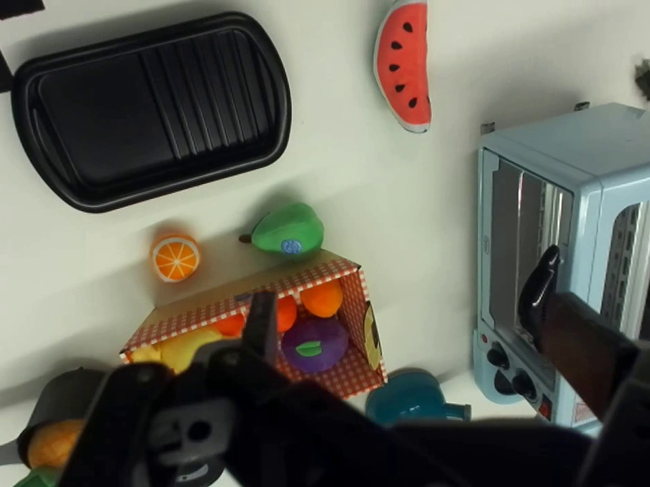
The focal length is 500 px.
Tell me by how much the teal kettle at (409, 398) is farther from the camera than the black tray at (88, 124).
By about 25.1 centimetres.
What's the depth to the purple fruit at (315, 345)?
Maybe 60.5 centimetres.
What's the depth to the spot at (406, 90)?
It's 51.6 centimetres away.
What's the depth to the green pear at (288, 230)?
The green pear at (288, 230) sits about 54.1 centimetres away.
